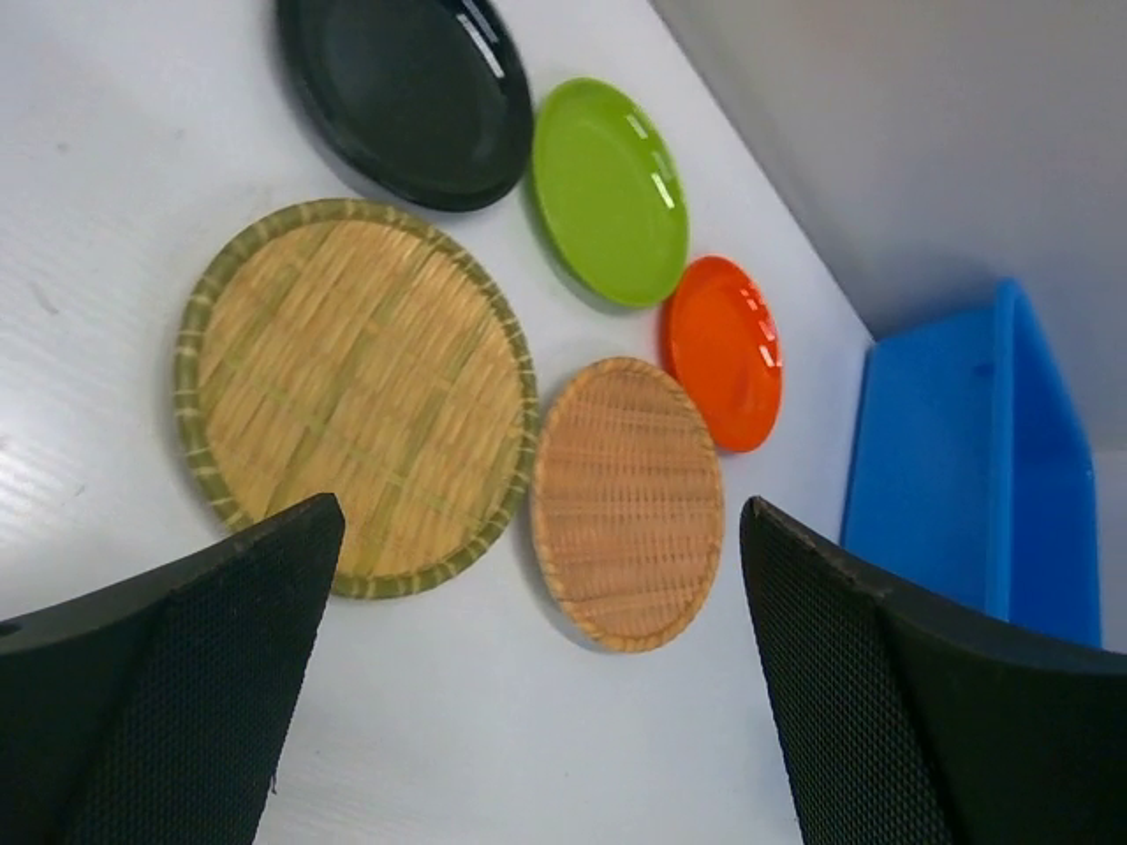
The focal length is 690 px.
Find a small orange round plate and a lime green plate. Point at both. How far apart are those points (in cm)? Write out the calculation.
Small orange round plate: at (722, 352), depth ≈ 53.2 cm
Lime green plate: at (604, 176), depth ≈ 45.5 cm
Offset in the image plane ≈ 14.4 cm
Depth offset = 53.2 − 45.5 = 7.7 cm
Distance = √(offset in the image plane² + depth offset²) = √(14.4² + 7.7²) = 16.3 cm
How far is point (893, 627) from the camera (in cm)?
7.9
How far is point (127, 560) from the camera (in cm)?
24.8
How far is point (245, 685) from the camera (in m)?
0.104
